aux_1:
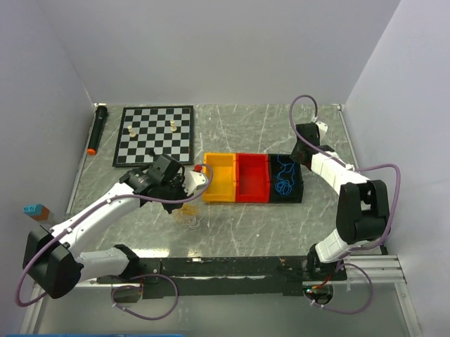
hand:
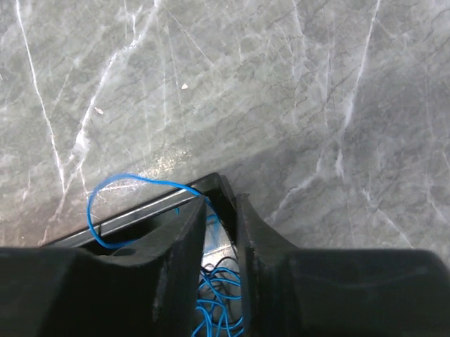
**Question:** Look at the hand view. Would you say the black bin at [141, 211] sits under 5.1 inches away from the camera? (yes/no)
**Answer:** no

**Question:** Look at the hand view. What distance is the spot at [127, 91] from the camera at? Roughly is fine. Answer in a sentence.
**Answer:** The spot at [127, 91] has a depth from the camera of 9 inches.

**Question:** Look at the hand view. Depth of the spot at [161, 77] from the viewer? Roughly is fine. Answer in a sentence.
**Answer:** Along the camera's viewing axis, the spot at [161, 77] is 9 inches out.

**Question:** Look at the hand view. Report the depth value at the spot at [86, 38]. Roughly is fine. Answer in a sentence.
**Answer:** Relative to the camera, the spot at [86, 38] sits at a depth of 9 inches.

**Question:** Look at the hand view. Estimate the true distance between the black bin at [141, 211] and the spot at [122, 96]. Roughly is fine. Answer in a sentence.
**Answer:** Measured in 3D, the distance from the black bin at [141, 211] to the spot at [122, 96] is 4 inches.

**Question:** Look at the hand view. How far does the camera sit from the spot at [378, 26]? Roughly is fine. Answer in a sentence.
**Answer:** The spot at [378, 26] lies at roughly 8 inches from the camera.

